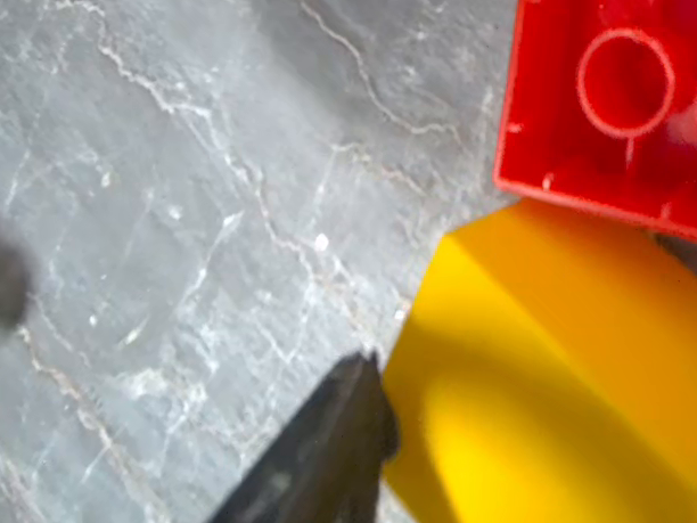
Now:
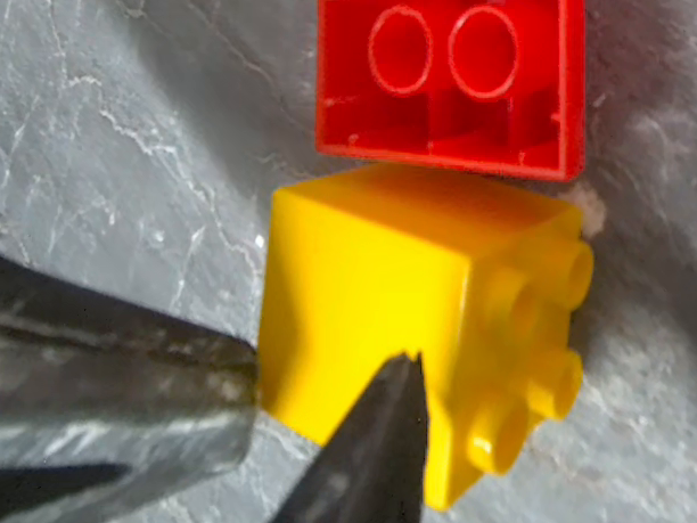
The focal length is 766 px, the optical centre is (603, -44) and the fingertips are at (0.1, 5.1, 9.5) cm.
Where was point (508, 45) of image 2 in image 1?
out of view
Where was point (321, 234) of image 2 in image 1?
[525, 304]
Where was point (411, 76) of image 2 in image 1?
[636, 117]
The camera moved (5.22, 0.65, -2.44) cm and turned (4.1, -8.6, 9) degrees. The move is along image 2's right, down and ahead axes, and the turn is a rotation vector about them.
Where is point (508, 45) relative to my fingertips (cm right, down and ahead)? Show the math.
In image 1: out of view, so can't triangulate
Estimated depth ≈ 11.5 cm
Right of the camera = (x − centre x) × depth ÷ focal length = (508 − 603) × 11.5 ÷ 766 = -1.4 cm
Down from the camera = (y − centre y) × depth ÷ focal length = (45 − (-44)) × 11.5 ÷ 766 = 1.3 cm
From the fingertips = (right, down, depth) − fingertips = (-1.4, 1.3, 11.5) − (0.1, 5.1, 9.5) = (-1.5, -3.8, 2.0) cm
Between the fingers? no
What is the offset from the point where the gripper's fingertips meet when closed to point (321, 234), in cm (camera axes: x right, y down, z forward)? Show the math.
In image 1: (525, 304)
Lens distortion: small
With the camera's turn undone = (525, 304) rotated by (-4.1, 8.6, -9) degrees = (701, 372)
Disparity in x = 701 − 321 = 380 px
Pixels from centre = 701 − 603 = 98 px
Depth = (focal length × move right − pixels from centre × move ahead) ÷ disparity = (766 × 5.22 − 98 × (-2.44)) ÷ 380 = (3998.52 − (-239.12)) ÷ 380 = 4237.64 ÷ 380 = 11.2 cm
Right of the camera ≈ -4.1 cm
Down from the camera ≈ 3.8 cm
From the fingertips = (right, down, depth) − fingertips = (-4.1, 3.8, 11.2) − (0.1, 5.1, 9.5) = (-4.2, -1.3, 1.7) cm
Between the fingers? no
